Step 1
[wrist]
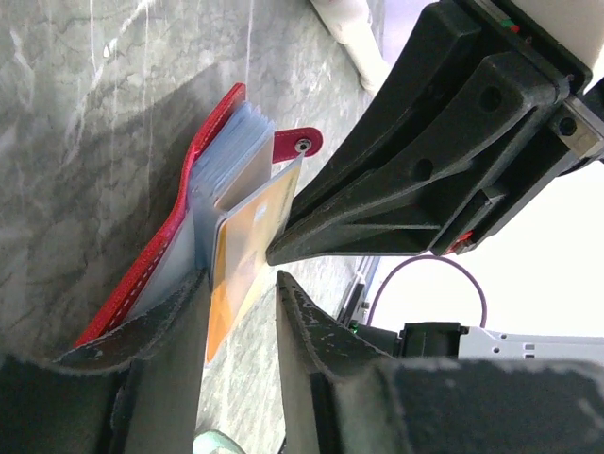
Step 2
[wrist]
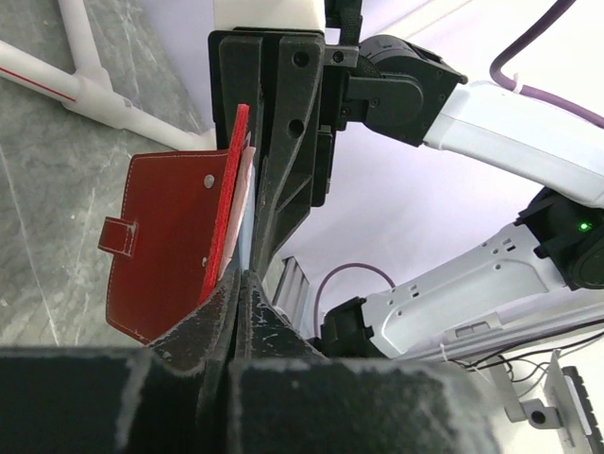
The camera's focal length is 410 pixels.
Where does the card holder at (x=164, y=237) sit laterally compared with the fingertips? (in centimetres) 4.5 cm left
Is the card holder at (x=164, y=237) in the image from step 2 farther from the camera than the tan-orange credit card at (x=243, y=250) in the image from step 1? yes
